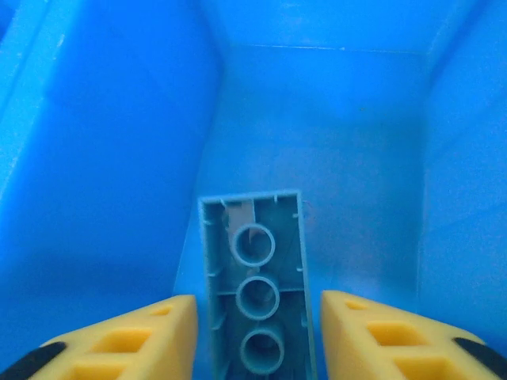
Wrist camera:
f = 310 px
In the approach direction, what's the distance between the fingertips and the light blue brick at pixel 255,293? The approach-axis offset between the TCP and the light blue brick at pixel 255,293 is 0.9 cm.
